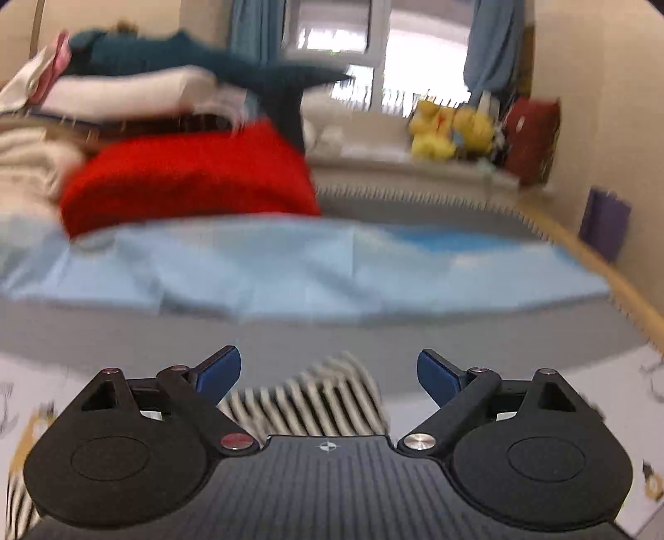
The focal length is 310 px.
The distance from the camera to the spot at pixel <340, 229> is 542 mm.
The estimated depth of the spot at pixel <439, 193> from the camera is 1096 mm.
The spot at pixel <157, 391> is farther from the camera than the spot at pixel <379, 480> by 33 mm.
The spot at pixel <485, 357> appears at a camera distance of 438 mm.
The spot at pixel <197, 262> lies at roughly 524 mm from the camera.
